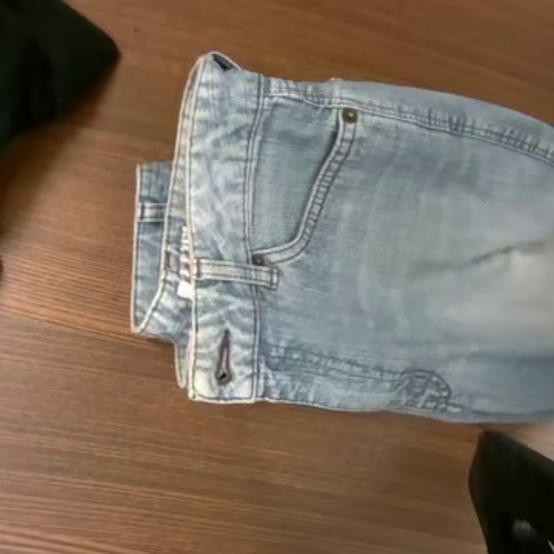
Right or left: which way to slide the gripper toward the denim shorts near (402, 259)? Right.
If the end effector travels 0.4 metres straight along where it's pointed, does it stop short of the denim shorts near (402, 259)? No.
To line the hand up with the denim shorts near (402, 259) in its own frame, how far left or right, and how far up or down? Right 0.112 metres, down 0.062 metres.
